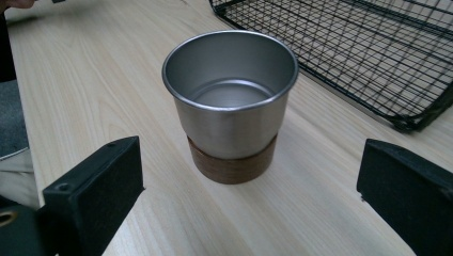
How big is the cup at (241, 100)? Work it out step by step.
Physical span ≈ 10.5 cm
Edge pixels: (215, 32), (267, 168)
Span in the image = sqrt((267 - 215)^2 + (168 - 32)^2) = 146 px
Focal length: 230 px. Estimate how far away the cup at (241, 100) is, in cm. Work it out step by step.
Depth = focal length * physical span / span in the image = 230 * 10.5 / 146 = 16.5 cm
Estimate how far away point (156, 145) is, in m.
0.205
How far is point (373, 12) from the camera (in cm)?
34.4
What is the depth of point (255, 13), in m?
0.362
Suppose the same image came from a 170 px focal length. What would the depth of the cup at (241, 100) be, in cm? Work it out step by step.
Depth = focal length * physical span / span in the image = 170 * 10.5 / 146 = 12.2 cm
